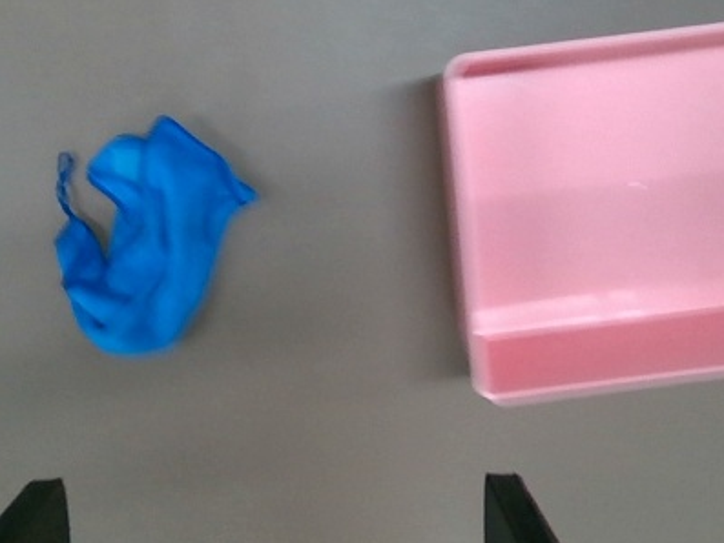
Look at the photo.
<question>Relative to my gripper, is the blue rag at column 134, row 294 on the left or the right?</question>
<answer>left</answer>
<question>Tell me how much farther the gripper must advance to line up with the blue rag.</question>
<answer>40.9 centimetres</answer>
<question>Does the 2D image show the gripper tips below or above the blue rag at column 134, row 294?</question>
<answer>below</answer>
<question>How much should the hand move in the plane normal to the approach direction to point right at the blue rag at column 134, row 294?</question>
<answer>left 13.9 centimetres and down 3.8 centimetres</answer>
